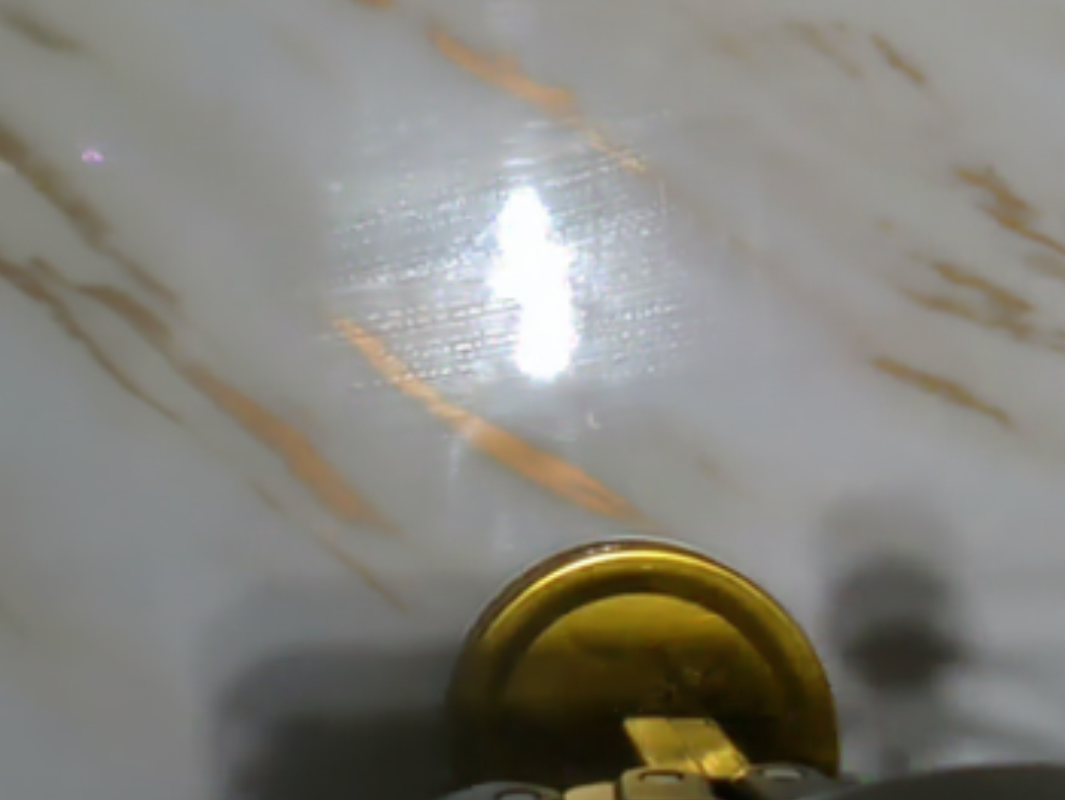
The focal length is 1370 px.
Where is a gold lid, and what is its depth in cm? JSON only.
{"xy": [628, 631], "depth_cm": 24.8}
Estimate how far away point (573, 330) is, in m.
0.263
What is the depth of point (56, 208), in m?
0.262
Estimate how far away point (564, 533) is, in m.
0.262
